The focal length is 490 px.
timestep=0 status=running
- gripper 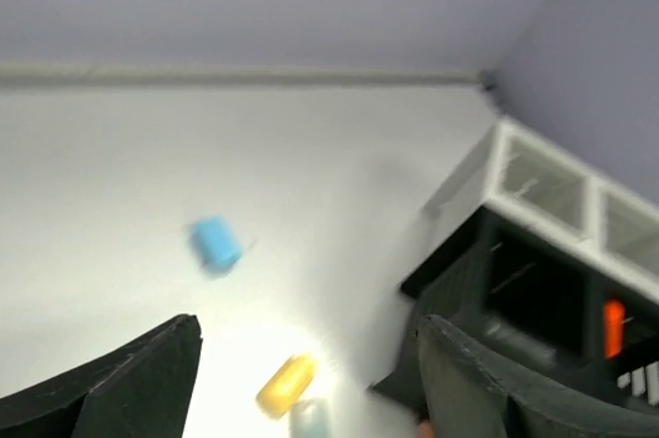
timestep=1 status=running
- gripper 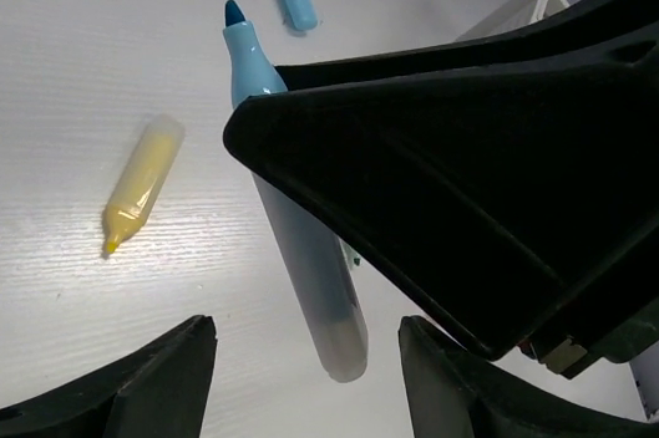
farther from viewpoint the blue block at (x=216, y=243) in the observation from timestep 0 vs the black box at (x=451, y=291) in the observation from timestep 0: The blue block.
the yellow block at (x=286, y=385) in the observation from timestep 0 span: 5.1 cm.
